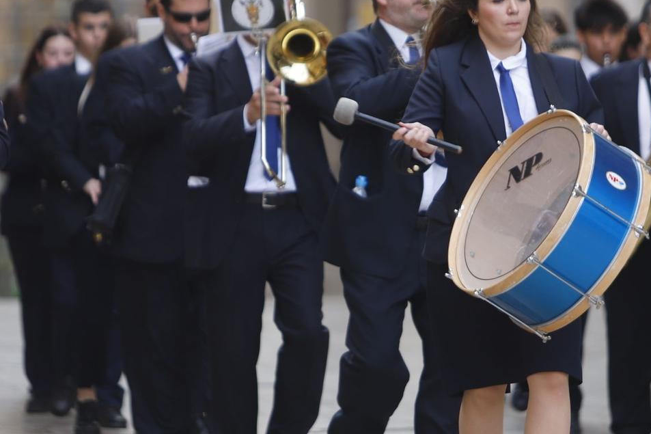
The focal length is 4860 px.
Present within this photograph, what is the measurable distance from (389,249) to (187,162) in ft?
11.0

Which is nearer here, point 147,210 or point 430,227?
point 430,227

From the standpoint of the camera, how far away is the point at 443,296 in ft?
50.2

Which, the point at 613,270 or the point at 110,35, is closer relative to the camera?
the point at 613,270

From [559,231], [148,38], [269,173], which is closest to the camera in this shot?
[559,231]

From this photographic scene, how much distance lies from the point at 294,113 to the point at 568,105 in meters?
3.35

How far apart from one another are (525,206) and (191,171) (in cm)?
463

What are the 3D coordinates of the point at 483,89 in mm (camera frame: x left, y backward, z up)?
(-500, -15382, 402)

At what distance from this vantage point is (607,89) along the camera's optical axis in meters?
22.8

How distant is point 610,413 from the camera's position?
22821 millimetres

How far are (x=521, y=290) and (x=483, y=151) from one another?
119 centimetres

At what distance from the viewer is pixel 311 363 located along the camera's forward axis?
18.1 metres

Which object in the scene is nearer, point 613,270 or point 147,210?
point 613,270

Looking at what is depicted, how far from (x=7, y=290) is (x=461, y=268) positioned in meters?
26.9

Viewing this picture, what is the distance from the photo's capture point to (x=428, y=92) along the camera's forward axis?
50.7ft

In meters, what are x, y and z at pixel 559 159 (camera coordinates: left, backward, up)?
(-0.69, -14.42, 0.17)

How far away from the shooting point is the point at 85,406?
75.4ft

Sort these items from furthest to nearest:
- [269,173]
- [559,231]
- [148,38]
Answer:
[148,38]
[269,173]
[559,231]

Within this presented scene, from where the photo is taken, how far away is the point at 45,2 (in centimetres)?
6792

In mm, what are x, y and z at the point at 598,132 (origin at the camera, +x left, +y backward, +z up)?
(-816, -14503, 251)

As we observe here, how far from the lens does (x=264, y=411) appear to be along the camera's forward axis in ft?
79.0

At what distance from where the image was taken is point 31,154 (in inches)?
969

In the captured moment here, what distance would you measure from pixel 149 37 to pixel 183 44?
1.66 m
